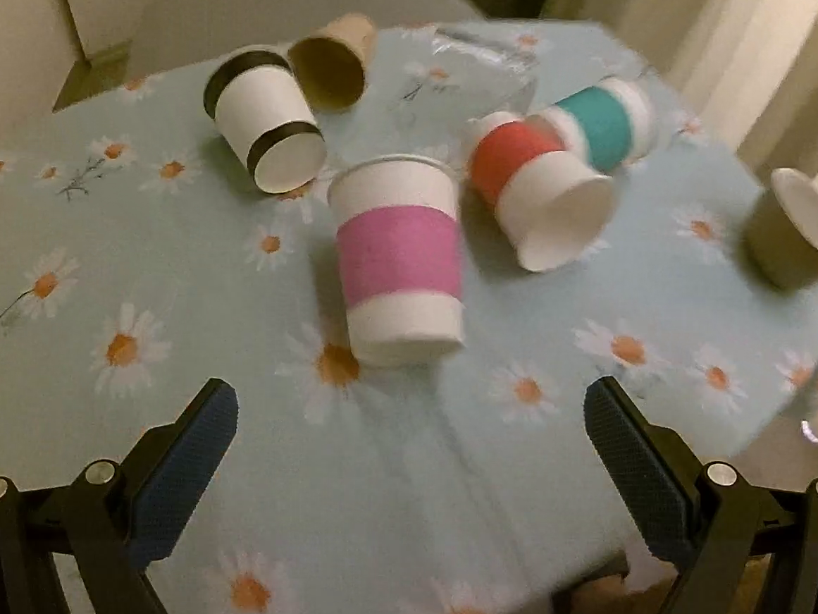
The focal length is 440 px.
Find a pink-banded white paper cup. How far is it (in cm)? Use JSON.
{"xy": [394, 208], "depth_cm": 20.6}
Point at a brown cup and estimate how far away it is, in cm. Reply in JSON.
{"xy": [331, 61], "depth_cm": 31.7}
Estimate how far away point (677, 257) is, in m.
0.288
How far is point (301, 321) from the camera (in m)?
0.238
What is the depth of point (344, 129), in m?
0.331
